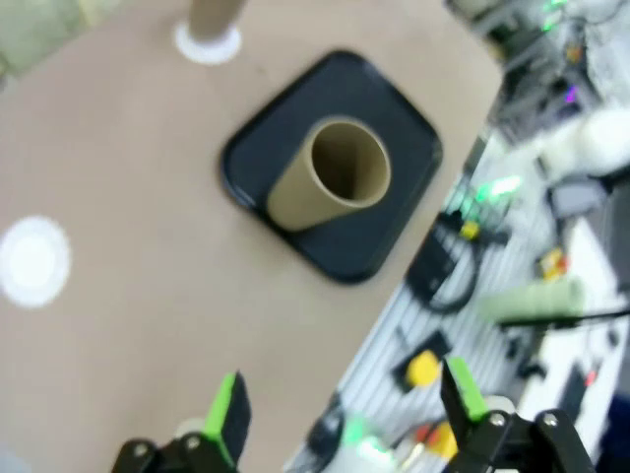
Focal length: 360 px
**How much is the distance from the surface at <51, 207> to the surface at <539, 302>? Measure in m.**
0.794

**Which sits closer to the camera, the surface at <51, 207> or the surface at <539, 302>, in this frame?**
surface at <51, 207>

**How far away does the surface at <246, 235> sit from the point where this was shot? Measure in m.**
0.429

**Along the viewing direction, how far away is the surface at <271, 371>? Measure in m.**
0.411

**What's the depth to the surface at <258, 114>? Measure in m.**
0.447

**What distance separates the surface at <164, 89> from the camera? Measure in m.**
0.413

**What is the direct line distance between the surface at <246, 235> and the surface at <216, 370>? Measure in m.**
0.165

